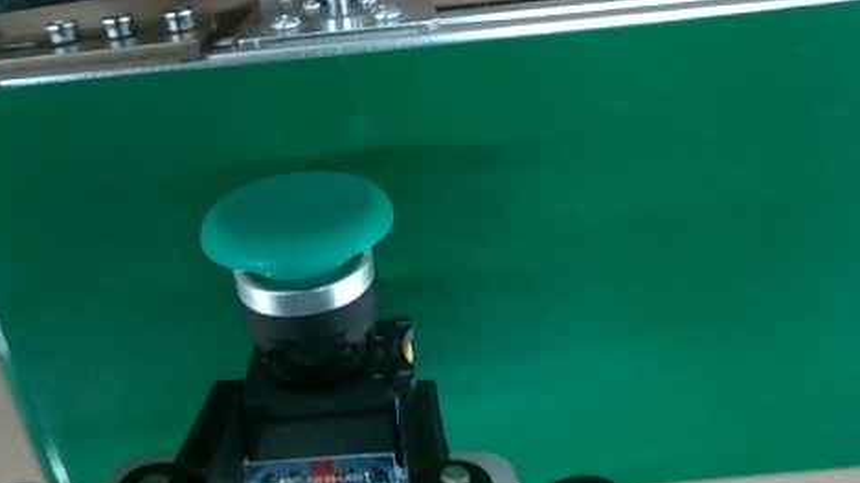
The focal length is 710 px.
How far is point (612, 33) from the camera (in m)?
0.163
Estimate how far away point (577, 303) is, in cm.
19.1
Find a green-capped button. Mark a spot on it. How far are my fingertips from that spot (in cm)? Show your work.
Where the fingertips would meet: at (325, 422), depth ~ 16.4 cm
Green-capped button: at (296, 226), depth ~ 13.9 cm
Ahead = object depth - fingertip depth = 13.9 - 16.4 = -2.5 cm
Right of the fingertips ~ -0.4 cm
Down from the fingertips ~ -4.8 cm
Straight-line distance = sqrt(ahead**2 + right**2 + down**2) = sqrt((-2.5)**2 + (-0.4)**2 + (-4.8)**2) = 5.4 cm
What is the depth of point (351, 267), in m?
0.139
